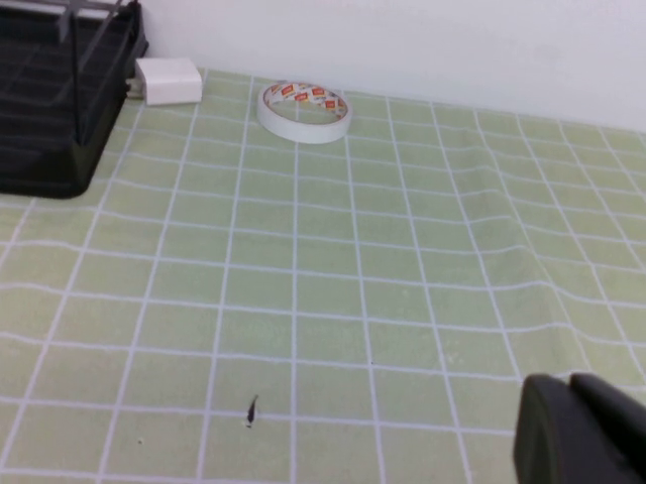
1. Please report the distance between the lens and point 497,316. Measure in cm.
That's 45.2 cm.
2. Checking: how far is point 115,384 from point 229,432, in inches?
approx 2.9 in
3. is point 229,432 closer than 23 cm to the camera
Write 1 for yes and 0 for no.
0
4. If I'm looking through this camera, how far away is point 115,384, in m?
Its depth is about 0.357 m.
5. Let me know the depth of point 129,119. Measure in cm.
I'd say 56.7 cm.
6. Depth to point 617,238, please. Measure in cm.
55.2 cm or so.
